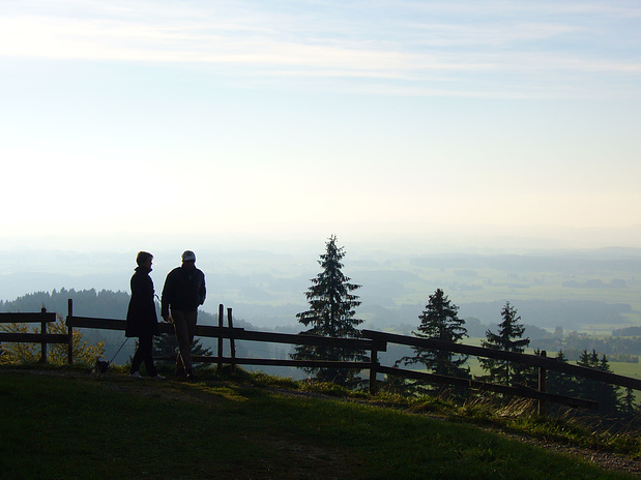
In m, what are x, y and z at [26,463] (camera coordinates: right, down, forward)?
(-3.26, 2.49, 6.81)

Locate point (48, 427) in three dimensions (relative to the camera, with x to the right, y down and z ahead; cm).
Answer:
(-372, 257, 841)

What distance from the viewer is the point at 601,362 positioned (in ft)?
201

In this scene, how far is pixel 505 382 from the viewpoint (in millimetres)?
40851

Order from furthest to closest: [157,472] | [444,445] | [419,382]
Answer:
[419,382] > [444,445] > [157,472]

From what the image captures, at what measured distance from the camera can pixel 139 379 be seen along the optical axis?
12.7 meters

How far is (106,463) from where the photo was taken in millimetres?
7106

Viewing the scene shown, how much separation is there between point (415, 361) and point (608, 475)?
31875 millimetres

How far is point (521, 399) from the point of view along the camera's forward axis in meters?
12.3

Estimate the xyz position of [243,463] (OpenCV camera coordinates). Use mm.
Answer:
(-932, 2727, 7486)

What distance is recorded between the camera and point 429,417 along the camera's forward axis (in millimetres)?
11136

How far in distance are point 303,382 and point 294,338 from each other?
3.54ft

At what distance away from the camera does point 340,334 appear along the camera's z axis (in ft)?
121

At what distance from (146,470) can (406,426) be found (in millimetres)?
4176

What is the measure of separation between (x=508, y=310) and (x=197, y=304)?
113 ft

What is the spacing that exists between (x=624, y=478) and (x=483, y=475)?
79.3 inches

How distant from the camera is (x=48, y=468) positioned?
6.72 meters

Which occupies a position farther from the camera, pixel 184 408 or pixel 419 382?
pixel 419 382

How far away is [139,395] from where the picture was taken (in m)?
10.8

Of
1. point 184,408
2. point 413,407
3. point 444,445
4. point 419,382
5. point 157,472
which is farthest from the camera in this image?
point 419,382

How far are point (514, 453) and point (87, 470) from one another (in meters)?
5.44

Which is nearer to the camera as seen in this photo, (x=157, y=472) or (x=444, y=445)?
(x=157, y=472)
